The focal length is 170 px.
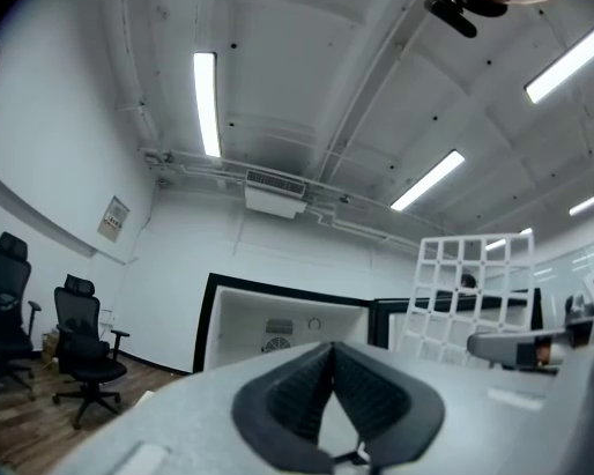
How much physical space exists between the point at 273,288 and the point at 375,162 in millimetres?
2859

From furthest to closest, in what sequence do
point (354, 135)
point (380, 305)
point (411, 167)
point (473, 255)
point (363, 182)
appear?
1. point (473, 255)
2. point (363, 182)
3. point (411, 167)
4. point (354, 135)
5. point (380, 305)

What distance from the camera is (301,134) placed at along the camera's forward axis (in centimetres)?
228.7

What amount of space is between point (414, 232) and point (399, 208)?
61.39 inches

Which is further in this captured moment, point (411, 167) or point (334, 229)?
point (334, 229)

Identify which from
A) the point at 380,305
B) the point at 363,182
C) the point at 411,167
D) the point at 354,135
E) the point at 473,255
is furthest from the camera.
the point at 473,255

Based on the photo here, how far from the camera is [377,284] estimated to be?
3.003 meters

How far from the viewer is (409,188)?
1990mm

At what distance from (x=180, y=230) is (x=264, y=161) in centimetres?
178.0

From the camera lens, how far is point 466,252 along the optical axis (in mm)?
3453

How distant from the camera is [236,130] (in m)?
2.314

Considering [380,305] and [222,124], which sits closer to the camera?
[380,305]

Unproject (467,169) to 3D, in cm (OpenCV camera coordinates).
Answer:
(279.6, -126.8, 206.5)

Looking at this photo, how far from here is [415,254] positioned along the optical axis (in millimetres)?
3481

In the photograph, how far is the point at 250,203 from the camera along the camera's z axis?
2.876 metres

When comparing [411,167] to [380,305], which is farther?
[411,167]

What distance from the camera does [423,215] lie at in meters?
3.419

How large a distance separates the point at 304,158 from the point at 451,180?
8.602 feet

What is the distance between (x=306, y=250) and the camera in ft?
9.845

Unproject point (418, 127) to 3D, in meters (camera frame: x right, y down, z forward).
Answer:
(1.573, -1.549, 1.843)

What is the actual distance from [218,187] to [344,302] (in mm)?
3343

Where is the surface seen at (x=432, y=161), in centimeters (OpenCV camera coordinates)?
(210.3, -129.5, 220.8)

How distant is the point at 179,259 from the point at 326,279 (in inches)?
94.92
